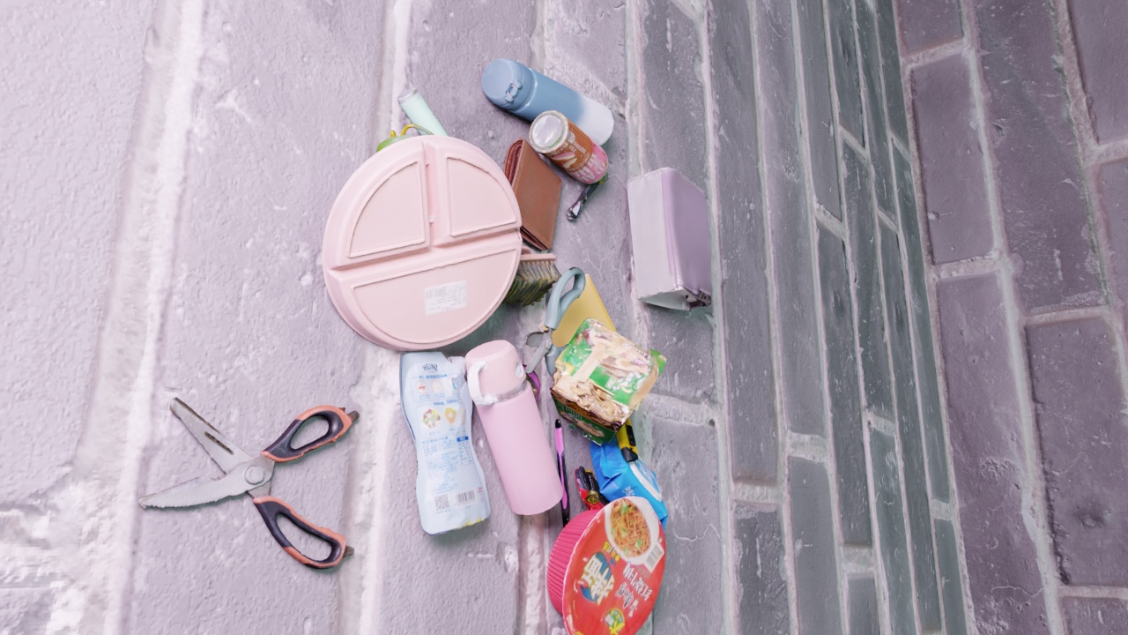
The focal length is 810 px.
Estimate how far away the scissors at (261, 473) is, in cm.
71.5
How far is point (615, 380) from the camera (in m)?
0.973
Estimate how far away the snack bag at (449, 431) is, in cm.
87.0
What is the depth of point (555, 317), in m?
0.993
